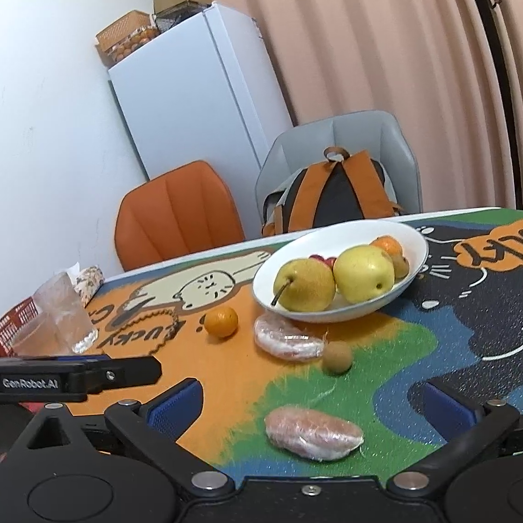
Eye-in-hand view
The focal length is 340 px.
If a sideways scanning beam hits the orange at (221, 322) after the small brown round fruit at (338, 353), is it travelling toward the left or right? Left
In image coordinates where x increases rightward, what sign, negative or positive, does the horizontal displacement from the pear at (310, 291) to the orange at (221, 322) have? Negative
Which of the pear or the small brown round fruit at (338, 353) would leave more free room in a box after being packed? The small brown round fruit
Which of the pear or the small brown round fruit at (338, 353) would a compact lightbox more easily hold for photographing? The small brown round fruit
